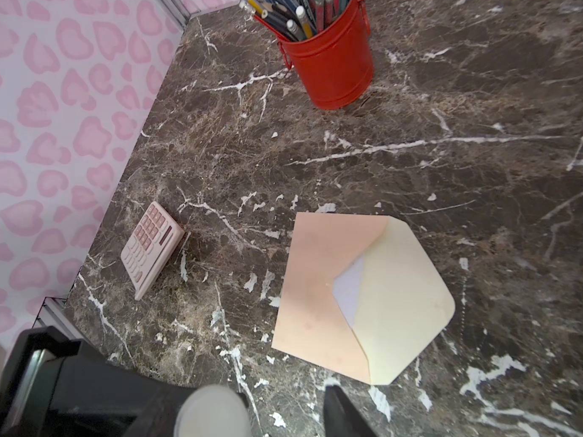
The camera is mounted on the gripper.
How far is the thin white paper letter at (349, 294) away from the flat peach-pink paper envelope at (318, 303) (millimetres)? Tell me briefly.
Answer:
Somewhere around 37 mm.
With point (23, 427) as zero, what's the depth of point (161, 141) (millimetres)? Tell me briefly.
Answer:
The gap is 470 mm.
Point (302, 127) and point (172, 197): distance (millimetres)? Tell me briefly.
Answer:
Around 259 mm.
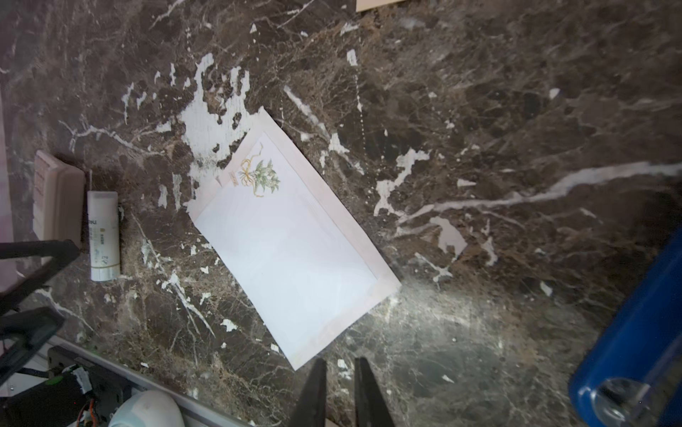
How far is the letter at (292, 247) away from the white glue stick at (104, 236) (millimetres)? Tell me briefly.
Answer:
Somewhere around 244 mm.
With point (507, 152) as zero, what's the depth of the white glue stick at (104, 236) (millimetres)? Tell me briefly.
Answer:
The gap is 137 mm.
Point (320, 396) and point (507, 152): distance (millimetres)? Tell me briefly.
Answer:
Around 149 mm.
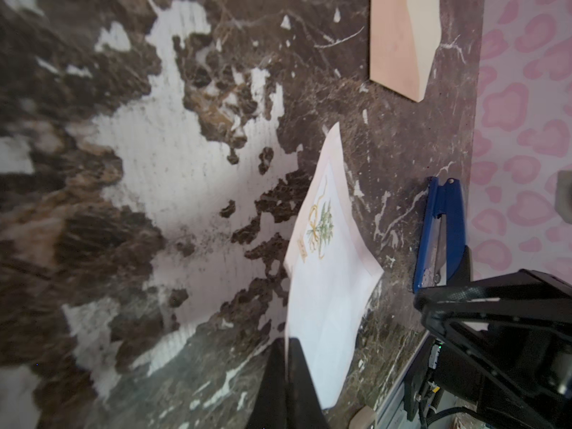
How far is the peach-pink envelope at (396, 48) away from the blue stapler at (440, 230) (millimetres)? Tell me briefly.
Answer:
Somewhere around 231 mm.
With point (225, 360) as zero, what's the depth of the blue stapler at (440, 230) (millimetres)? Tell me briefly.
Answer:
The gap is 214 mm.
Point (464, 114) and point (445, 129): distance (millimetres)? Tell me briefly.
Answer:
Around 129 mm.
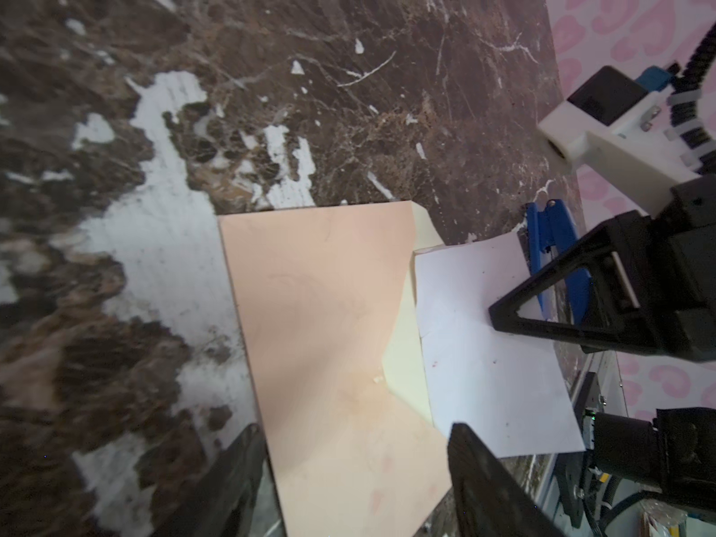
How far is point (468, 335) away from the envelope at (317, 289) (millimetres)? Tell me briefly.
Answer:
Somewhere around 113 mm.
With the envelope at (317, 289) as zero, what's the depth of point (468, 335) (millimetres)? Tell me briefly.
Answer:
The gap is 61 mm.
Point (663, 303) and point (332, 486): distance (millimetres)? Tell me briefly.
Answer:
Around 171 mm.
